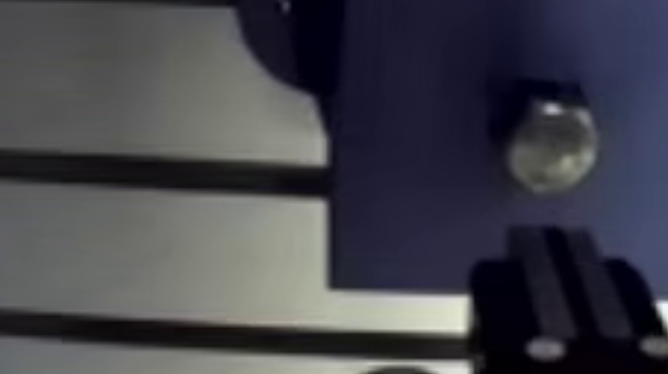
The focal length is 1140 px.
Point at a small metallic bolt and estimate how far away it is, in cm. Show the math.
Position in the image: (551, 139)
Endpoints: (551, 98), (551, 192)
Span in pixels = 192 - 98 = 94 px
Physical span: about 1.7 cm
Depth = focal length * physical span / span in pixels = 1140 * 1.7 / 94 = 20.6 cm
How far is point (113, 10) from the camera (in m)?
0.266
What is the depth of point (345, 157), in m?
0.205
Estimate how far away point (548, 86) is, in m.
0.198
